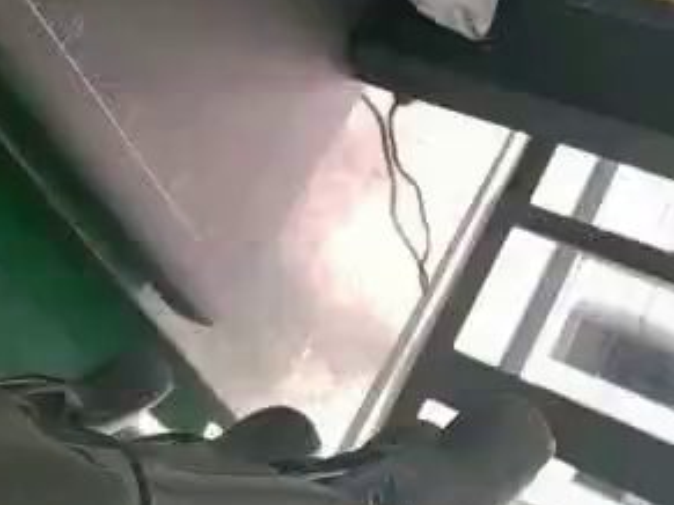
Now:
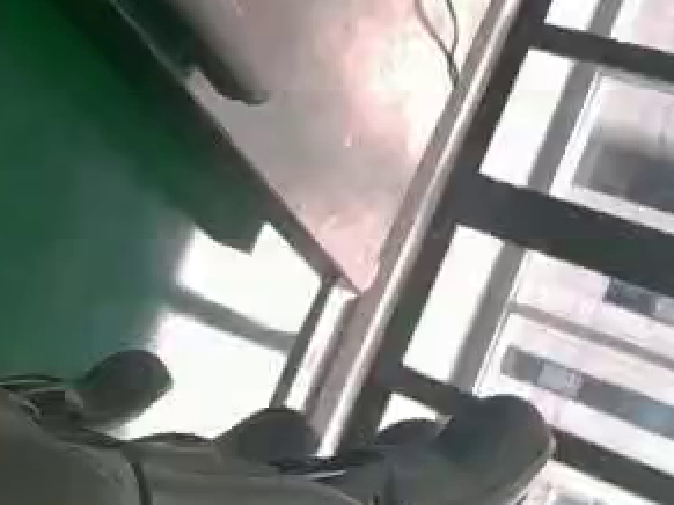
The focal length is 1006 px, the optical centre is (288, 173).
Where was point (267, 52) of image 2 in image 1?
[225, 272]
